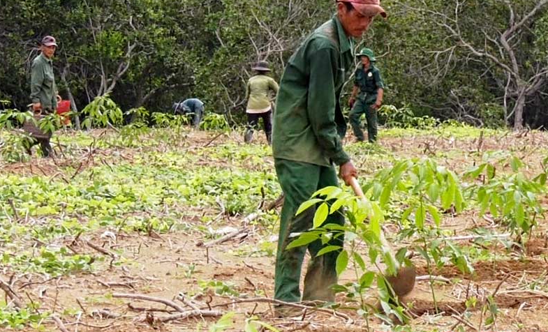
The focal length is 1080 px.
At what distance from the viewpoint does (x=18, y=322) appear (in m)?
5.27

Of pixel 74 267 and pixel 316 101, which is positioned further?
pixel 74 267

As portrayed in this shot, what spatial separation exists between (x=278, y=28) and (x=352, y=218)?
21.5 metres

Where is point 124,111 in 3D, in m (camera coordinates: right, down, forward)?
(-3.96, -1.45, 29.06)

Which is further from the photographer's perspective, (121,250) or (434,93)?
(434,93)

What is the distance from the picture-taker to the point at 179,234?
8.29 metres

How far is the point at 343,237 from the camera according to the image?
5243 millimetres

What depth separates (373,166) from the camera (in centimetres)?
1276

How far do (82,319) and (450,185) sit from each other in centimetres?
206

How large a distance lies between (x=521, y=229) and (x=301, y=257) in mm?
1836

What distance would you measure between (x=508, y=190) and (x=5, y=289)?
104 inches

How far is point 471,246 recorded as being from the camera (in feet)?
22.9

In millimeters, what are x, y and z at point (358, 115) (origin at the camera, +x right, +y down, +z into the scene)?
(1241, -743, 15875)

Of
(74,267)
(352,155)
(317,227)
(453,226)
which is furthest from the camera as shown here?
(352,155)

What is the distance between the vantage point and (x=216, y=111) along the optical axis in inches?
1022

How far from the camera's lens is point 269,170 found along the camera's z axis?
11.9 meters

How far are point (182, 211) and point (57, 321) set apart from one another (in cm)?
418

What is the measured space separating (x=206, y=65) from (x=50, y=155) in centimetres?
1424

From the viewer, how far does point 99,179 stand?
10.6 metres

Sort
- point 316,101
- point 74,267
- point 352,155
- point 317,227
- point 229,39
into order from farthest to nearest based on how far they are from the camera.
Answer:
point 229,39
point 352,155
point 74,267
point 316,101
point 317,227

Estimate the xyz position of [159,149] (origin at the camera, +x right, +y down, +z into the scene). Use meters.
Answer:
(-1.52, -0.22, 14.57)

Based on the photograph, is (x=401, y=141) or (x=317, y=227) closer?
(x=317, y=227)

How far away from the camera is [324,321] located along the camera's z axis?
5235 millimetres
